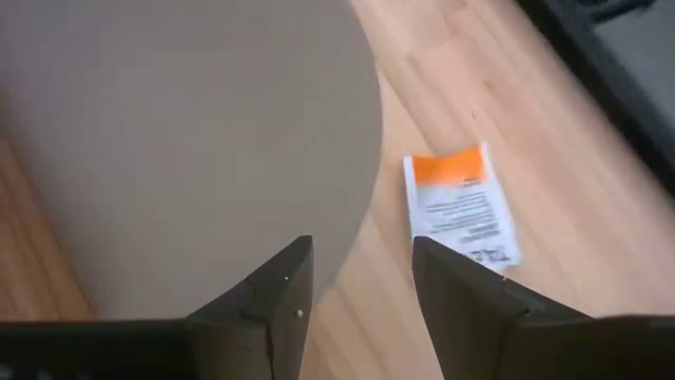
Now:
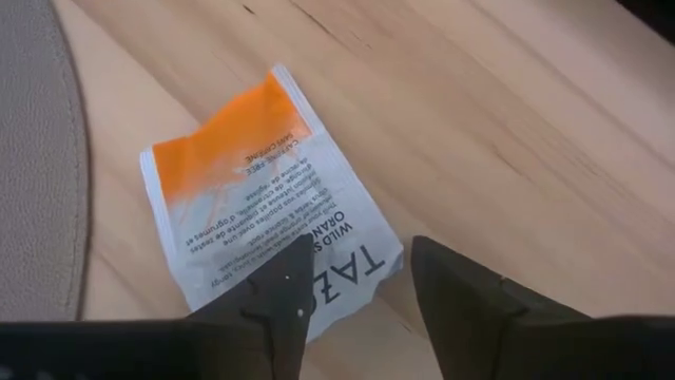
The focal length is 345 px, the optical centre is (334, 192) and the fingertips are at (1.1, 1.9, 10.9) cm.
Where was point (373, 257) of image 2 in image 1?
[505, 253]
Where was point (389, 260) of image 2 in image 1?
[513, 257]
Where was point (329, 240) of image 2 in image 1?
[486, 235]
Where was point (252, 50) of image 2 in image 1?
[468, 130]
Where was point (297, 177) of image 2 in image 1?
[478, 199]
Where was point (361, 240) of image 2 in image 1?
[502, 241]
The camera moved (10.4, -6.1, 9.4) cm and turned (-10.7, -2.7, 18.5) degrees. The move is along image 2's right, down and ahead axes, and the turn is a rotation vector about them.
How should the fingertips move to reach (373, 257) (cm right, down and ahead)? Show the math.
In image 1: (505, 253)
Lens distortion: small
With the camera's turn undone = (505, 253) rotated by (10.7, 2.7, -18.5) degrees = (526, 129)
Shift in x = 526 − 373 = 153 px
Pixels from centre = 526 − 334 = 192 px
Depth = (focal length × move right − pixels from centre × move ahead) ÷ shift = (345 × 10.4 − 192 × 9.4) ÷ 153 = (3588 − 1804.8) ÷ 153 = 1783.2 ÷ 153 = 11.7 cm
Right of the camera = (x − centre x) × depth ÷ focal length = (373 − 334) × 11.7 ÷ 345 = 1.3 cm
Down from the camera = (y − centre y) × depth ÷ focal length = (257 − 192) × 11.7 ÷ 345 = 2.2 cm
From the fingertips = (right, down, depth) − fingertips = (1.3, 2.2, 11.7) − (1.1, 1.9, 10.9) = (0.2, 0.3, 0.8) cm
Is that point where the fingertips would close? maybe
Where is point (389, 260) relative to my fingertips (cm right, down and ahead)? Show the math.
In image 1: (513, 257)
Lens distortion: small
With the camera's turn undone = (513, 257) rotated by (10.7, 2.7, -18.5) degrees = (535, 130)
Shift in x = 535 − 389 = 146 px
Pixels from centre = 535 − 334 = 201 px
Depth = (focal length × move right − pixels from centre × move ahead) ÷ shift = (345 × 10.4 − 201 × 9.4) ÷ 146 = (3588 − 1889.4) ÷ 146 = 1698.6 ÷ 146 = 11.6 cm
Right of the camera = (x − centre x) × depth ÷ focal length = (389 − 334) × 11.6 ÷ 345 = 1.8 cm
Down from the camera = (y − centre y) × depth ÷ focal length = (260 − 192) × 11.6 ÷ 345 = 2.3 cm
From the fingertips = (right, down, depth) − fingertips = (1.8, 2.3, 11.6) − (1.1, 1.9, 10.9) = (0.7, 0.4, 0.7) cm
Is that point where the fingertips would close? yes
